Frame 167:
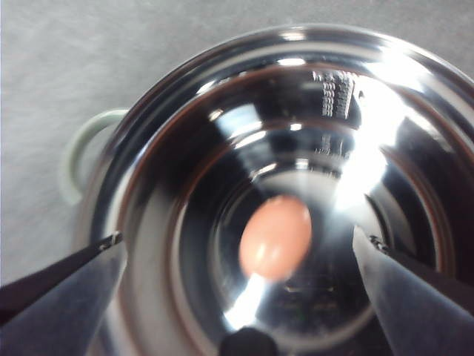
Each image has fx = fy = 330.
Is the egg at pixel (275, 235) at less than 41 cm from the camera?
yep
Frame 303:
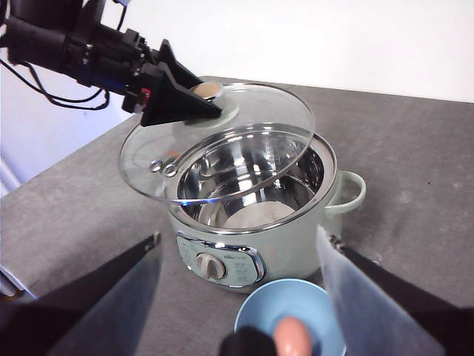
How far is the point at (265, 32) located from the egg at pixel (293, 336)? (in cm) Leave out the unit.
78.3
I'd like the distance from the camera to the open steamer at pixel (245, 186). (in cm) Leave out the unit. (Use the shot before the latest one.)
27.1
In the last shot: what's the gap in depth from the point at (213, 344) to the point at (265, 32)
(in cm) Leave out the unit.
49.6
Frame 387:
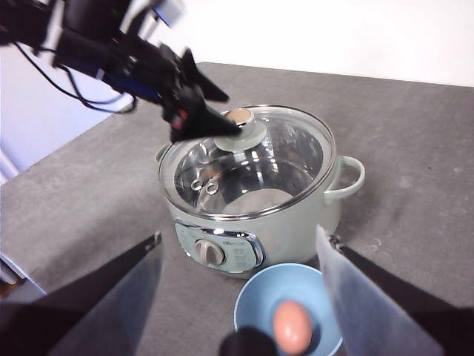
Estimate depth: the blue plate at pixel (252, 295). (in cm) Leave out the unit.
39.3
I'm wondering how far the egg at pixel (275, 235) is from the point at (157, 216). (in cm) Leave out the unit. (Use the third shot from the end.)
8.2
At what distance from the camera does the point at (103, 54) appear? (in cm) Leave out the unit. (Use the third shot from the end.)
40.8
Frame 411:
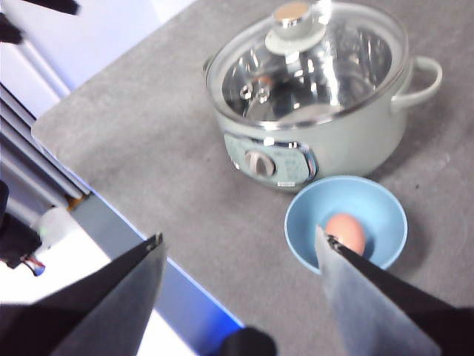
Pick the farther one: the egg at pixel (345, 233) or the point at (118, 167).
point at (118, 167)
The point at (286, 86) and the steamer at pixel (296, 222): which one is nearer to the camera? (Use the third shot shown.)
steamer at pixel (296, 222)
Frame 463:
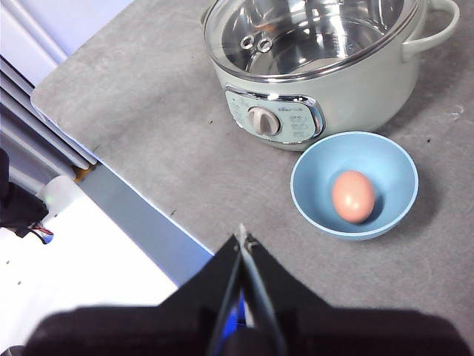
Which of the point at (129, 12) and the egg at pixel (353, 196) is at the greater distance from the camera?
point at (129, 12)
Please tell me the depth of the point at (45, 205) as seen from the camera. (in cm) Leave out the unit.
52.1
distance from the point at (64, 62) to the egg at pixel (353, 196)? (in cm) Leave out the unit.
72.7
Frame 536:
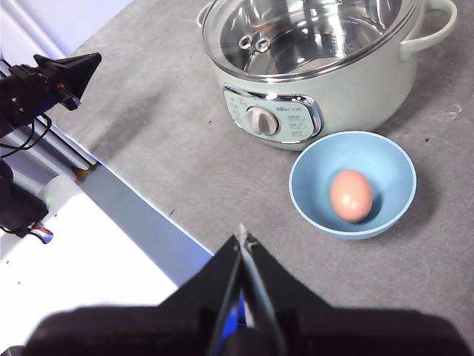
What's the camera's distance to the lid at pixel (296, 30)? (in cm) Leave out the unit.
47.1
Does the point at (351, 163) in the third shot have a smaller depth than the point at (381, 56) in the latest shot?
nope
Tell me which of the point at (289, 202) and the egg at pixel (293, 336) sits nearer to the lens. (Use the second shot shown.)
egg at pixel (293, 336)
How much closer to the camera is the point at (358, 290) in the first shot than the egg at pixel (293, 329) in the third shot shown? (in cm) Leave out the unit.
11.8
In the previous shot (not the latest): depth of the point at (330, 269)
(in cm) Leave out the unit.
34.6
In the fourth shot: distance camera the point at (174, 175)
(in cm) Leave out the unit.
53.1
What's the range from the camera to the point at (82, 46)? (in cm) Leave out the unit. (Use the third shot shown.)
31.9
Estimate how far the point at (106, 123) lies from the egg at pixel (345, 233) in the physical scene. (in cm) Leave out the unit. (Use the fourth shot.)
52.5
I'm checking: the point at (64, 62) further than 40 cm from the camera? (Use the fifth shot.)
yep
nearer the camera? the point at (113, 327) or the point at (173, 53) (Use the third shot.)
point at (113, 327)
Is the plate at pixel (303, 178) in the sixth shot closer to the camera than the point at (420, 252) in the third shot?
yep
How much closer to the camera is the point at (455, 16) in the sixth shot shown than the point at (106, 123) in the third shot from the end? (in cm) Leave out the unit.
36.0
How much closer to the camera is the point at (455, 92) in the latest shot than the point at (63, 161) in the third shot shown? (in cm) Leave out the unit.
37.6
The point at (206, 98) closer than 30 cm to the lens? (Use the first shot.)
yep
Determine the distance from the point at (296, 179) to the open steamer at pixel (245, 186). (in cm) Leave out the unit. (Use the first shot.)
4.3
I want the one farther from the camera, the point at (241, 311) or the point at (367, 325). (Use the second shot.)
point at (241, 311)
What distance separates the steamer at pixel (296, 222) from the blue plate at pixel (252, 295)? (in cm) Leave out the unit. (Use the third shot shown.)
10.1
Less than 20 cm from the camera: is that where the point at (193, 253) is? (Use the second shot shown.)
nope
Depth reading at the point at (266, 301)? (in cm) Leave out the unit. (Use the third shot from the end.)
37.1
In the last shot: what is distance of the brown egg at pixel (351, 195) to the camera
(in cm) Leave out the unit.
34.3
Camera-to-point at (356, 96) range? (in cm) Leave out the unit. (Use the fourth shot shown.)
47.9
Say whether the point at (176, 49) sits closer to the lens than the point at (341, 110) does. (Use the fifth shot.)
nope
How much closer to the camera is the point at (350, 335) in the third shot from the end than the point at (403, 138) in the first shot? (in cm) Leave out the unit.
10.2
